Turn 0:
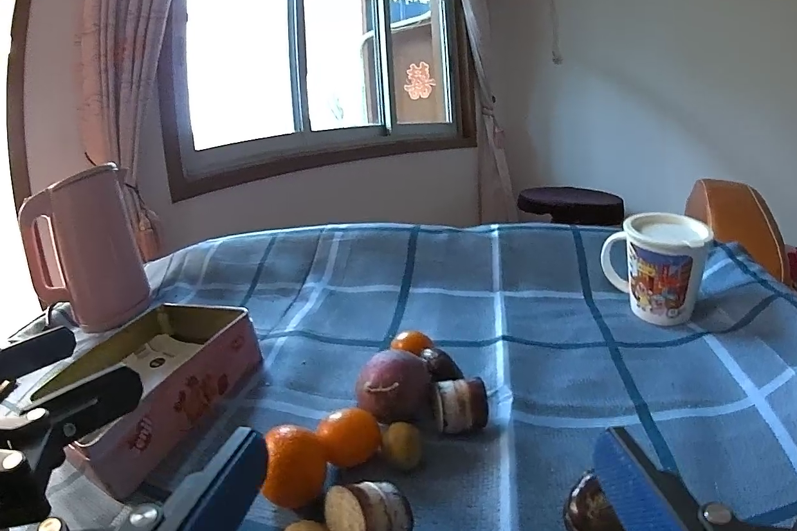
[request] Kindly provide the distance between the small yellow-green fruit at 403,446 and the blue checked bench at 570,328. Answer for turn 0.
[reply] 22 centimeters
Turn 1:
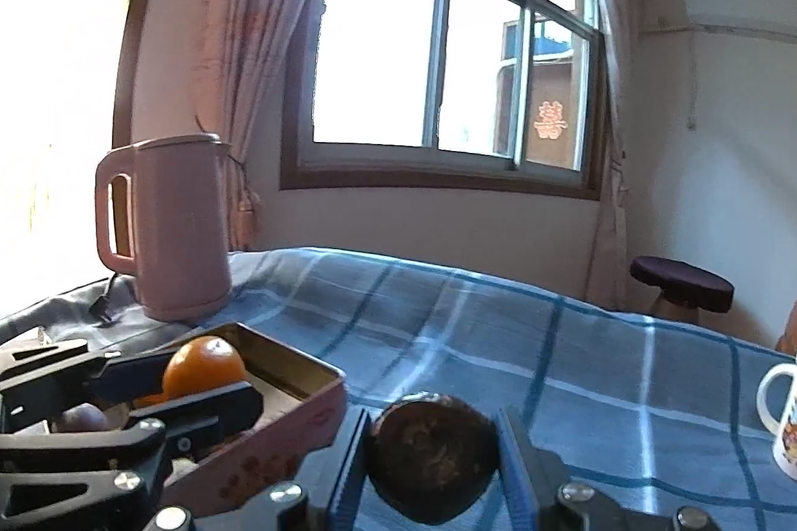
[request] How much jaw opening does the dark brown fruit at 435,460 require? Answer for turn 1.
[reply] 4 centimeters
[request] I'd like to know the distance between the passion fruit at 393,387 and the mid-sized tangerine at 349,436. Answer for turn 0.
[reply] 4 centimeters
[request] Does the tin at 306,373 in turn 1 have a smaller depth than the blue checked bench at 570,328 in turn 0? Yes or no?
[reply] yes
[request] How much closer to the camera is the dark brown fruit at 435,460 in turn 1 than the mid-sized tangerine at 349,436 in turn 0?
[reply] 11 centimeters
